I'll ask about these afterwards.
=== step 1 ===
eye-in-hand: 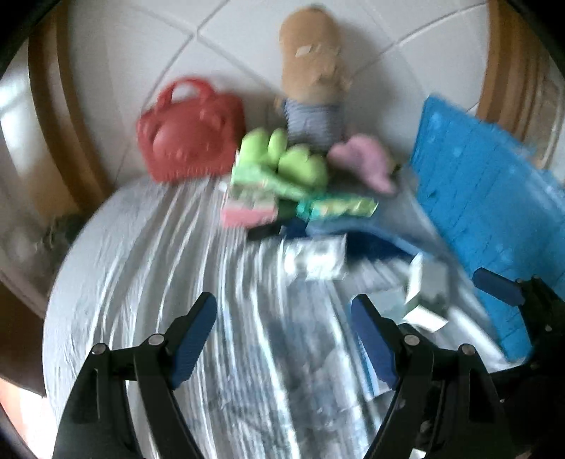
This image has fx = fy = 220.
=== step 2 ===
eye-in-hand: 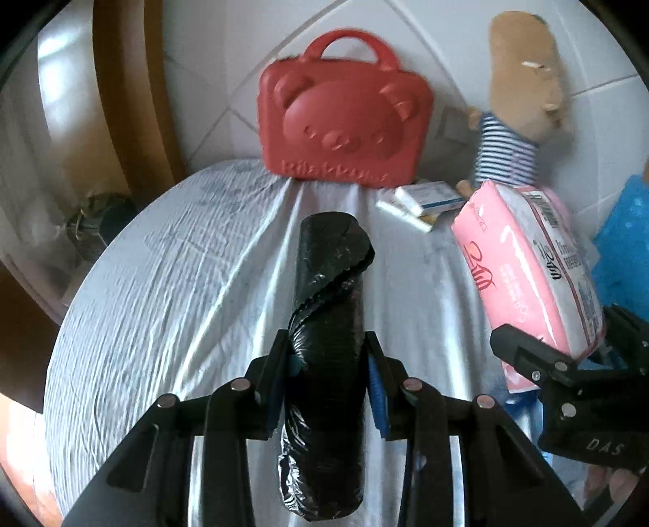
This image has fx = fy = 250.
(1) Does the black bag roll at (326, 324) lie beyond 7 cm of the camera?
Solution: Yes.
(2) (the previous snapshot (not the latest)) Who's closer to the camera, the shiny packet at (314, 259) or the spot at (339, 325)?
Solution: spot at (339, 325)
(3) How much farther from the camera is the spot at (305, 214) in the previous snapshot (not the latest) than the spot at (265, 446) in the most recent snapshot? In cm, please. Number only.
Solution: 23.0
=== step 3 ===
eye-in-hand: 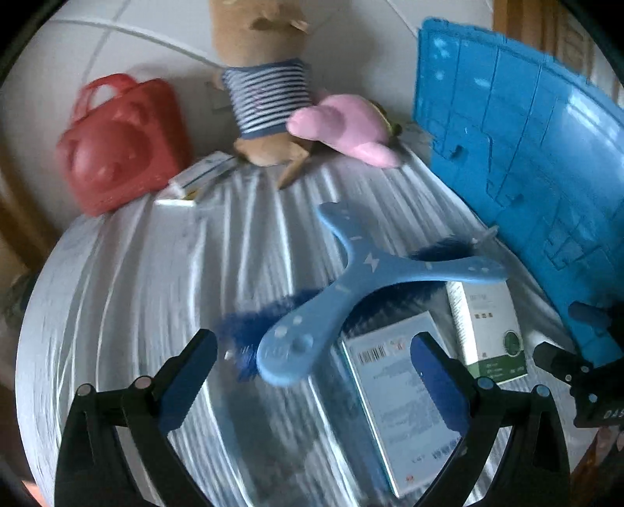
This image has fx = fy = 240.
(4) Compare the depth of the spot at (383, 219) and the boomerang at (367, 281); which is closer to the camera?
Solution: boomerang at (367, 281)
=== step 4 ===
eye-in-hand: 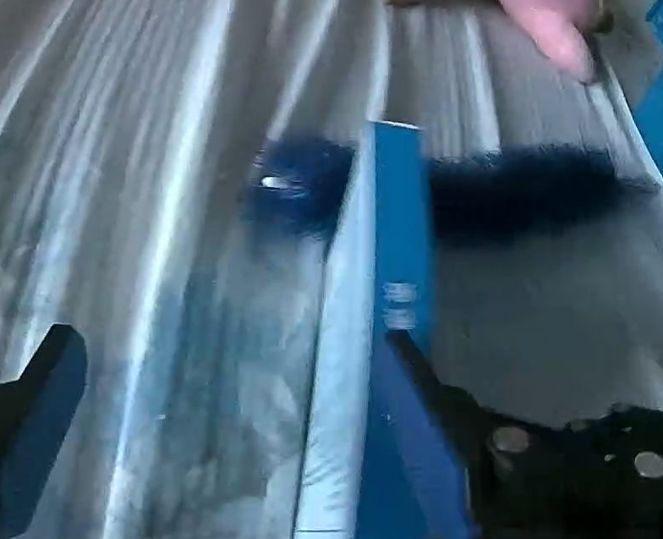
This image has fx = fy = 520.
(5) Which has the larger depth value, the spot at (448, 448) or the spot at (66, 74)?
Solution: spot at (66, 74)
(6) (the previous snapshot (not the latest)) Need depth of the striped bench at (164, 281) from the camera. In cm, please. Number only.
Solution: 28.9
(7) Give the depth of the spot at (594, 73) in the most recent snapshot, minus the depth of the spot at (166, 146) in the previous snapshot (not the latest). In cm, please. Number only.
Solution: 11.7
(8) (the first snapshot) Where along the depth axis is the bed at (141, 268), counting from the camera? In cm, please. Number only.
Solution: 38.3
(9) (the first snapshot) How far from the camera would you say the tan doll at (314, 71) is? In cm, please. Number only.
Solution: 35.0
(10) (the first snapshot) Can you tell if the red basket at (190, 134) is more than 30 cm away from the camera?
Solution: Yes.
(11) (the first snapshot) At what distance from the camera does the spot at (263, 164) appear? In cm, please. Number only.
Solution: 43.8
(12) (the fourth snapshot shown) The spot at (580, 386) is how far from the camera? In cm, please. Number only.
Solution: 28.3
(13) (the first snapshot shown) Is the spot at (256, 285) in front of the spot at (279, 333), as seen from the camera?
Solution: No.
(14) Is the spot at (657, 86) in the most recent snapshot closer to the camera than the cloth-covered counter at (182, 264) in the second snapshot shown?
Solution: No.
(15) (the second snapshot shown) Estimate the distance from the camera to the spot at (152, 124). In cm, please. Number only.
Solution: 36.7
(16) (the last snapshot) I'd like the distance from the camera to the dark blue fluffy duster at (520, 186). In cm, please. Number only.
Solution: 32.8
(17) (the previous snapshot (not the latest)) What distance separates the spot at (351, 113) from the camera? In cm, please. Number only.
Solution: 36.8
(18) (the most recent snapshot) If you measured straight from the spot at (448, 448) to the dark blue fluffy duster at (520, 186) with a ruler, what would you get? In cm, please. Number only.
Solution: 27.8
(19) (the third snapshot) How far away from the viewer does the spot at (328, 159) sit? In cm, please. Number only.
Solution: 44.7
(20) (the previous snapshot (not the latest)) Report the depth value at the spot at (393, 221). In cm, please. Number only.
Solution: 33.8
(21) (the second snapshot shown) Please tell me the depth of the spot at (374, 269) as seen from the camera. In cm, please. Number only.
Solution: 33.0
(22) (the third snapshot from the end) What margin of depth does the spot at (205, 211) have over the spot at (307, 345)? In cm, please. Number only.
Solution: 29.5
